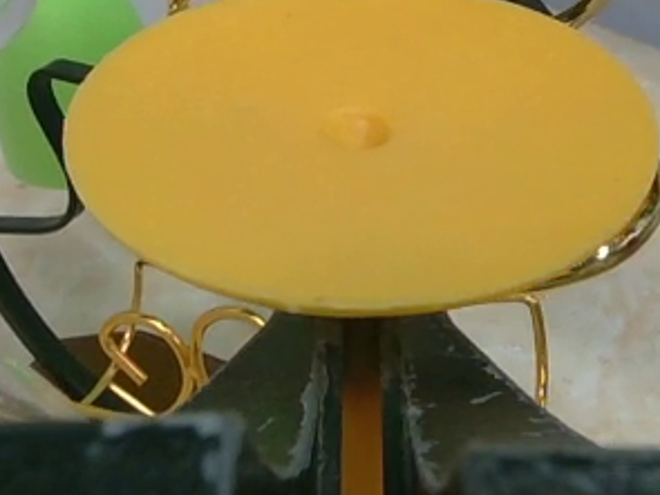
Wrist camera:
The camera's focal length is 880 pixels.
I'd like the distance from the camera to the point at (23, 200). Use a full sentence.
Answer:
The depth at the point at (23, 200) is 0.568 meters.
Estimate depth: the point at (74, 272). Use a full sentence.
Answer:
Along the camera's viewing axis, the point at (74, 272) is 0.512 meters out.
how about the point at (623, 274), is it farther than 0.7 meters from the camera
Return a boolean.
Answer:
false
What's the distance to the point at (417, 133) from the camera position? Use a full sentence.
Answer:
In camera coordinates, the point at (417, 133) has a depth of 0.110 meters.
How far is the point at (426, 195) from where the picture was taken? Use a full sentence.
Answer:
The point at (426, 195) has a depth from the camera of 0.101 meters.
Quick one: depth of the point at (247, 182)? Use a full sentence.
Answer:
From the lens, the point at (247, 182) is about 0.103 meters away.
